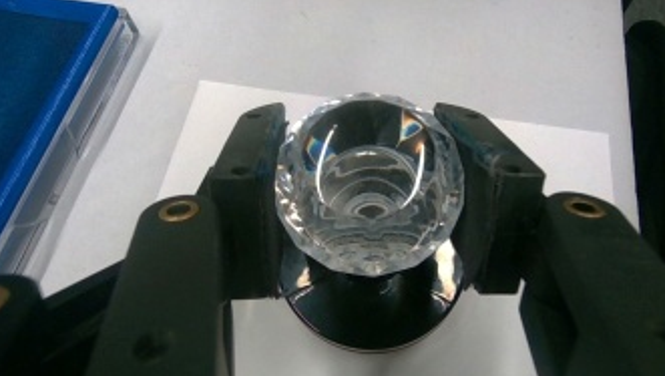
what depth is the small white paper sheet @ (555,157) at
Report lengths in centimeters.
14.6cm
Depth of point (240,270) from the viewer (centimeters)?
8.7cm
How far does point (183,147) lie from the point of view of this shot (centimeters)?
15.3cm
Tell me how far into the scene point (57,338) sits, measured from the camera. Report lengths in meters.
0.067m
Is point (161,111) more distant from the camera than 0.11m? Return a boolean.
True
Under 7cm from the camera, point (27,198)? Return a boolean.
False
